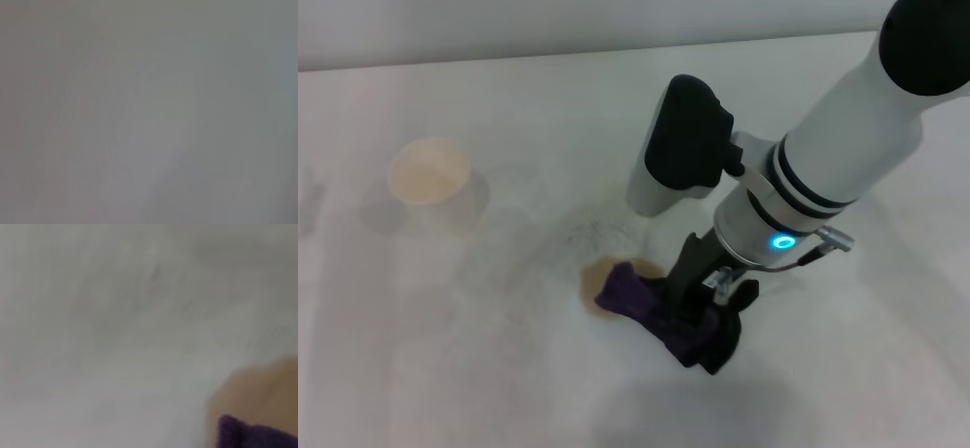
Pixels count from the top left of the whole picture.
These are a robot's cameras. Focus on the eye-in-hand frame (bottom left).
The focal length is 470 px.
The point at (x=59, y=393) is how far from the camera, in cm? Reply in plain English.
The z-distance from the camera to the point at (x=59, y=393) is 22.7cm.

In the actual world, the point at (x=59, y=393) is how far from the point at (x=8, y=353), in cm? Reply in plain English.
The distance separating the point at (x=59, y=393) and the point at (x=8, y=353) is roughly 3.5cm.

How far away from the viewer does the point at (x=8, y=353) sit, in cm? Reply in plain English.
The point at (x=8, y=353) has a depth from the camera of 23.6cm.

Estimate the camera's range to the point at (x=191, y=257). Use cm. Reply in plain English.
The z-distance from the camera to the point at (x=191, y=257) is 25.2cm.

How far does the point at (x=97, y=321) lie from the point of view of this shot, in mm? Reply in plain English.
Along the camera's viewing axis, the point at (x=97, y=321) is 241mm out.

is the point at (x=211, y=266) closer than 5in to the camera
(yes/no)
No.

